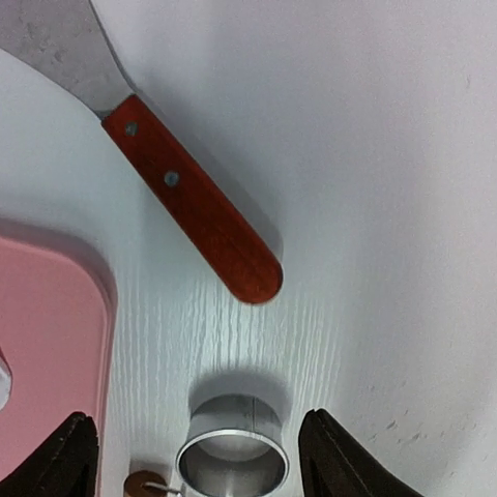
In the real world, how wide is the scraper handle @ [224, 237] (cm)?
Roughly 2.3 cm.
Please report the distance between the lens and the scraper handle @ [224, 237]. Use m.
Roughly 0.156 m.
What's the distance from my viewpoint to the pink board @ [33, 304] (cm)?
Roughly 19.3 cm.
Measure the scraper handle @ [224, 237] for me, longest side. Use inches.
Roughly 4.4 in.
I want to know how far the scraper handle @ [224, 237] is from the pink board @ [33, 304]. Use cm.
Roughly 12.1 cm.
